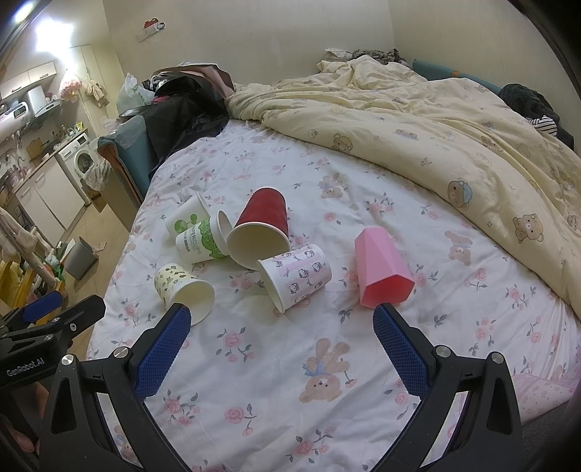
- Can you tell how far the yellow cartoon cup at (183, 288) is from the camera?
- 24.2 cm
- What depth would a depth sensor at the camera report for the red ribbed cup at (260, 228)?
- 28.2 cm
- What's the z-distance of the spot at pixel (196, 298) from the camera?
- 28.2 cm
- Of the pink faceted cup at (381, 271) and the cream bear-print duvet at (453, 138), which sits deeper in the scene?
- the cream bear-print duvet
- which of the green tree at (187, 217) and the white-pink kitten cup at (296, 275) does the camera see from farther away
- the green tree
